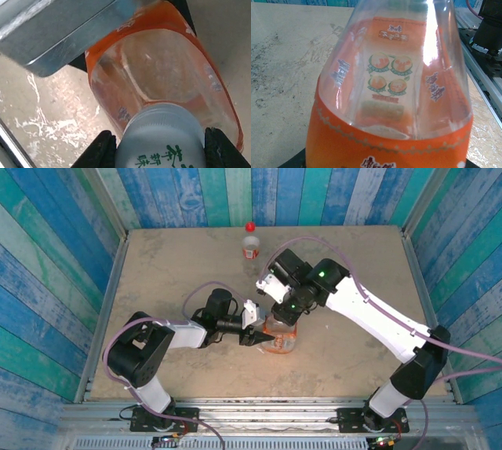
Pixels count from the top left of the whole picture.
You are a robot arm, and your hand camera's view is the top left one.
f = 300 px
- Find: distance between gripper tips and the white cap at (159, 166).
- around 0.006 m
